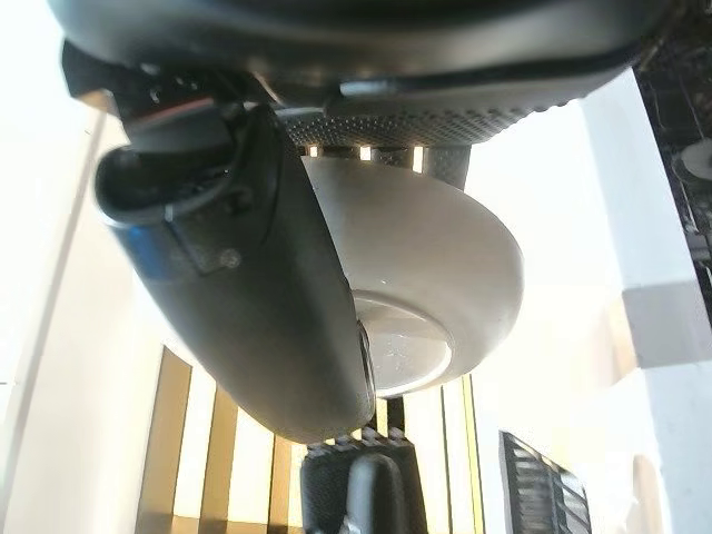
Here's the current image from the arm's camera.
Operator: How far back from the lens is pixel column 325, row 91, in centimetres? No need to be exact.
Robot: 5
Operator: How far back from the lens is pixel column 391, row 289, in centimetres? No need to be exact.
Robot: 10
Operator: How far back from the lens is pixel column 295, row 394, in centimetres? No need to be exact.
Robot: 8
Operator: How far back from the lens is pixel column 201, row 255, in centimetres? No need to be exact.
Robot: 5
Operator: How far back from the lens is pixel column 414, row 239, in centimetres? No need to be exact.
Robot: 10
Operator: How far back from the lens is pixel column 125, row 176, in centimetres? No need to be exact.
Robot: 5
